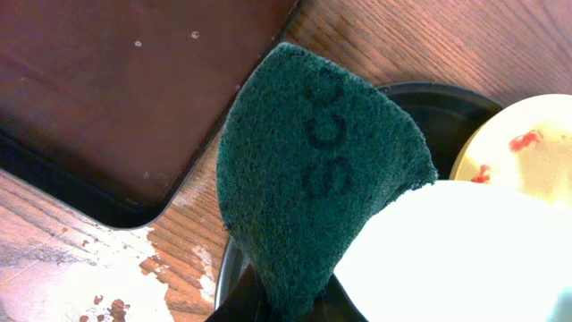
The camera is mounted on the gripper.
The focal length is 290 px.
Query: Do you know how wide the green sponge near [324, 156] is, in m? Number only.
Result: 0.051
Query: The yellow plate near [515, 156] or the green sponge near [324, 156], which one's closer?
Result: green sponge
